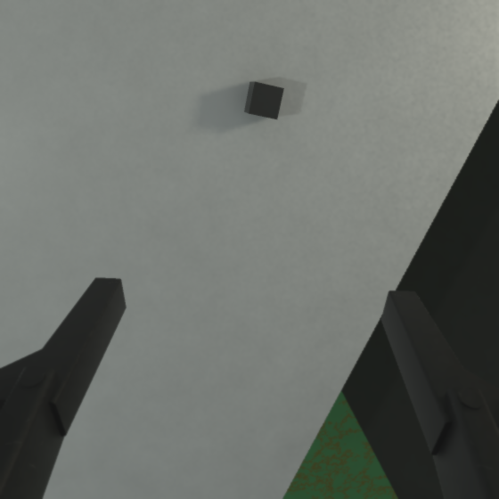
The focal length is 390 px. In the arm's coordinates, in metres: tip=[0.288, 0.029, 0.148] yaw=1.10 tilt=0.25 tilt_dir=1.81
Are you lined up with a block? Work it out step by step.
Block: pixel (264, 100)
Spot straight below the gripper: (206, 160)
Offset right in the image: about 0.043 m
Offset up in the image: about 0.050 m
Image right, in the arm's axes = (cos(yaw), sin(yaw)) = (cos(1.10), sin(1.10)) = (0.454, 0.891)
Image up, in the arm's axes = (-sin(yaw), cos(yaw)) = (-0.891, 0.454)
Move = offset right * image right + offset up * image up = 0.043 * (0.454, 0.891) + 0.050 * (-0.891, 0.454) = (-0.025, 0.061) m
Goal = tip + move = (0.288, 0.029) + (-0.025, 0.061) = (0.263, 0.090) m
Distance to move = sqrt((-0.025)^2 + 0.061^2) = 0.066 m
Lined up (within 0.02 m)? 0.066 >= 0.02, so no
